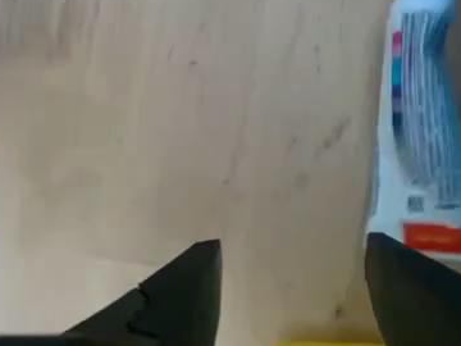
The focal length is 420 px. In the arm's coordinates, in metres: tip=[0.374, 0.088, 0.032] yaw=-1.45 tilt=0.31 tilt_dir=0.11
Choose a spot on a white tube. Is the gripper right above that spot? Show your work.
White tube: at (423, 133)
Spot straight below the gripper: (282, 227)
Error right in the image: about 0.041 m
Error up in the image: about 0.031 m
Image right, in the arm's axes = (cos(yaw), sin(yaw)) = (cos(-1.45), sin(-1.45)) = (0.121, -0.993)
Image up, in the arm's axes = (-sin(yaw), cos(yaw)) = (0.993, 0.121)
Move = error right * image right + error up * image up = 0.041 * (0.121, -0.993) + 0.031 * (0.993, 0.121) = (0.036, -0.037) m
Target = tip + move = (0.374, 0.088) + (0.036, -0.037) = (0.410, 0.051) m
Length of the move = sqrt(0.036^2 + (-0.037)^2) = 0.052 m
Lined up (within 0.02 m)? 0.052 >= 0.02, so no
